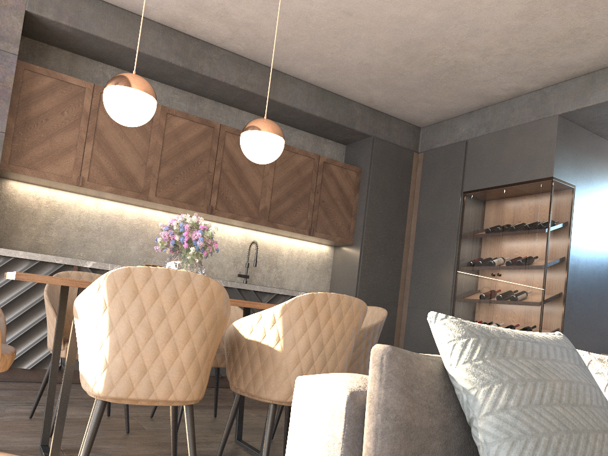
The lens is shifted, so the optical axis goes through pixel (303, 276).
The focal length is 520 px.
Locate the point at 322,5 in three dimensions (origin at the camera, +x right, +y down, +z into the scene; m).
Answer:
(0.14, -2.03, 3.95)

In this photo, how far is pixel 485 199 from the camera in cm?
520

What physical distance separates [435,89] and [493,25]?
3.83 ft

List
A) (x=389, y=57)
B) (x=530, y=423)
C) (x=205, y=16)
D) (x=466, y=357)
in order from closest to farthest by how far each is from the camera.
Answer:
(x=530, y=423)
(x=466, y=357)
(x=205, y=16)
(x=389, y=57)

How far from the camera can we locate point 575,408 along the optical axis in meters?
1.17

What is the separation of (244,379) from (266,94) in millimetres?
3638

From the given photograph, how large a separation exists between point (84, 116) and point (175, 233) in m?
2.42

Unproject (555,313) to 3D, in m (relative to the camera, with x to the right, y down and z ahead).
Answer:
(2.22, 0.33, 4.63)

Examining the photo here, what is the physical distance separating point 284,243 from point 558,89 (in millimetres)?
2987

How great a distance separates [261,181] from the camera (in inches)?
203

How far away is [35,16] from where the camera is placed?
401cm

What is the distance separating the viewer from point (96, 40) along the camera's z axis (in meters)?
4.29

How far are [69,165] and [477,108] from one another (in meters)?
3.97

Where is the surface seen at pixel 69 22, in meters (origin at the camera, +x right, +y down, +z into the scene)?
(-1.83, -1.98, 4.09)

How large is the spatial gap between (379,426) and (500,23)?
3.76m

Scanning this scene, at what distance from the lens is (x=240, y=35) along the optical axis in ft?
14.8

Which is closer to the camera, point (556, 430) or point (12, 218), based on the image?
point (556, 430)

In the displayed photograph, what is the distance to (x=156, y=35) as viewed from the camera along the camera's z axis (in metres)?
4.46

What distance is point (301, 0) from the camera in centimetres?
392

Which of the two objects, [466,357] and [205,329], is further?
[205,329]

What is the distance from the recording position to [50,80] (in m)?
4.15

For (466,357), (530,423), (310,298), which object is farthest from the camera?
(310,298)

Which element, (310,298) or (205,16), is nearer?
(310,298)
